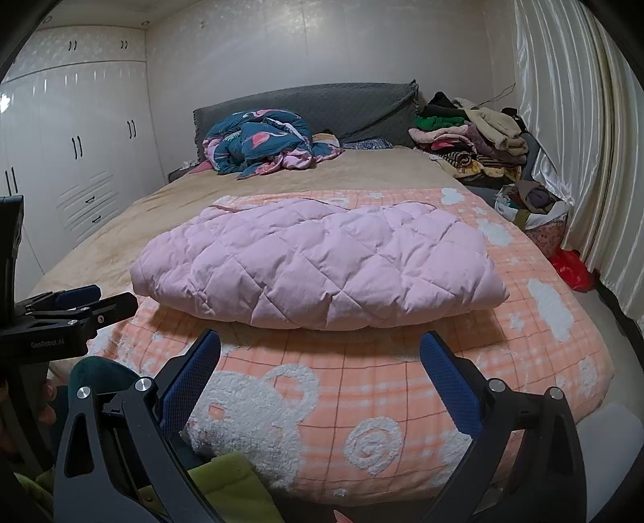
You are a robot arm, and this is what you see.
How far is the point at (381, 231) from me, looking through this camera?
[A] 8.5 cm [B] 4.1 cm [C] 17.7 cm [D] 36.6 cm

[D] 36.6 cm

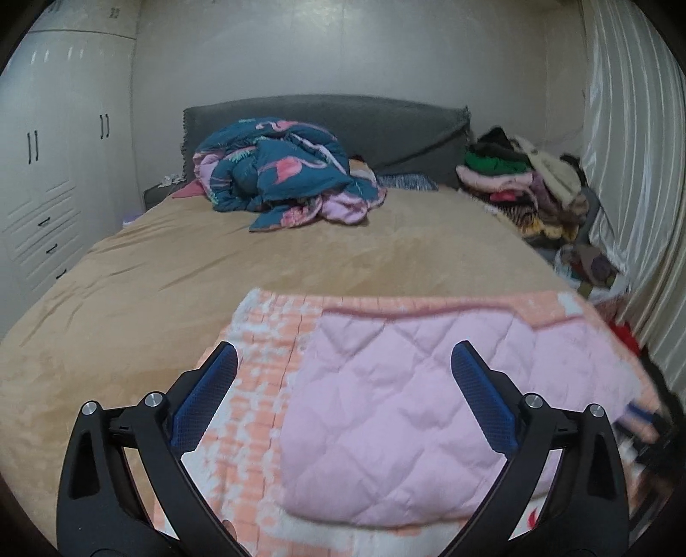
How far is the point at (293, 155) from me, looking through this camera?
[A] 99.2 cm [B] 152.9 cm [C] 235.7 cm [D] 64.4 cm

[A] 99.2 cm

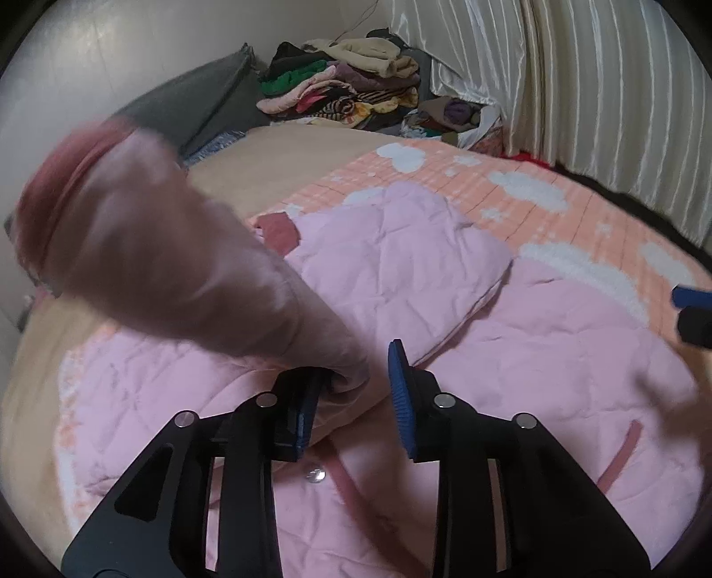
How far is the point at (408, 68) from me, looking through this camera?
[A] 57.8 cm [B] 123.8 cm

[B] 123.8 cm

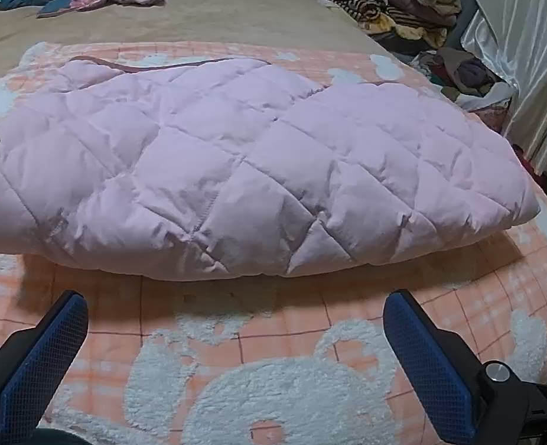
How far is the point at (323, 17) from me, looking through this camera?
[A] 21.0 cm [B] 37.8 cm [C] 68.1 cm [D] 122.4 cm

[D] 122.4 cm

